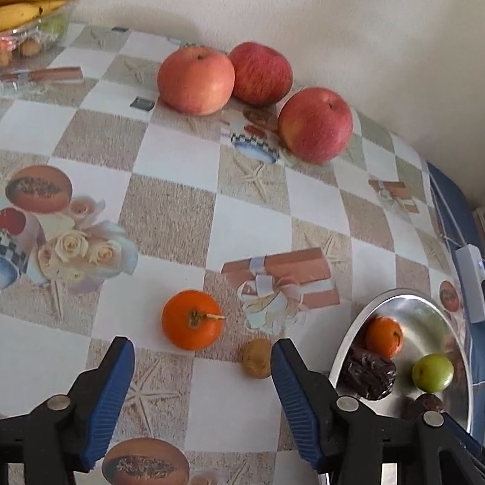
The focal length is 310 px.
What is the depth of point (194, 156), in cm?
23.8
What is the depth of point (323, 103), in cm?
24.1
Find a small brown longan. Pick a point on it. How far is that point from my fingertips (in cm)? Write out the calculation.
Where the fingertips would meet: at (198, 342), depth ≈ 13.1 cm
Small brown longan: at (256, 358), depth ≈ 17.7 cm
Ahead = object depth - fingertip depth = 17.7 - 13.1 = 4.6 cm
Right of the fingertips ≈ 3.4 cm
Down from the fingertips ≈ 2.3 cm
Total distance = sqrt(ahead^2 + right^2 + down^2) = sqrt(4.6^2 + 3.4^2 + 2.3^2) = 6.2 cm
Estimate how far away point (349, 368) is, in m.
0.191
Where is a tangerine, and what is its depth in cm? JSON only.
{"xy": [192, 319], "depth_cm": 16.4}
